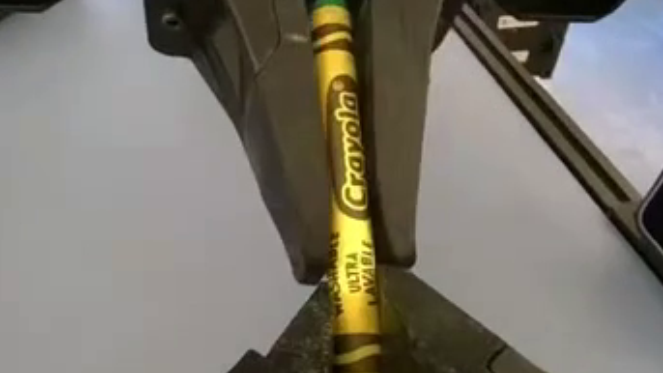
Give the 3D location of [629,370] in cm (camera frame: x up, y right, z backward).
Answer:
(-6.5, 10.4, -23.0)

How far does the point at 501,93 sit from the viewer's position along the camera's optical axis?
36.4cm

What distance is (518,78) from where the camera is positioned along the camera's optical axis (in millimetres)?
376

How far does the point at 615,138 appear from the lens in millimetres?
1733

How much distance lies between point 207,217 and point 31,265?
76mm

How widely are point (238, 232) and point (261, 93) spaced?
163 mm

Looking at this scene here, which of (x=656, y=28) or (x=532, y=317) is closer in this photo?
(x=532, y=317)

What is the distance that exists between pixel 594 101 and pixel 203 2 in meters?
1.915

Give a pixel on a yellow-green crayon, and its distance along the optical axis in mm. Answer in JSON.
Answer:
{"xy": [346, 205], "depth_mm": 109}

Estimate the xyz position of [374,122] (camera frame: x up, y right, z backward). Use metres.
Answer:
(0.011, 0.007, -0.113)

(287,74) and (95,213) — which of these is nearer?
(287,74)

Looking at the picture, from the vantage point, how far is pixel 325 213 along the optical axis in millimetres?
108

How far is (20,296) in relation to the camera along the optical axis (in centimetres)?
23.3

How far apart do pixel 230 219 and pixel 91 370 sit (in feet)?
0.290

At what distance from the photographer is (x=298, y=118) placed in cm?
11.1

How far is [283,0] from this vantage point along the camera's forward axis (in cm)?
11.6

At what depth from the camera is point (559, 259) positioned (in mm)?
269

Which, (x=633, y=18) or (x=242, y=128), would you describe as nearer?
(x=242, y=128)
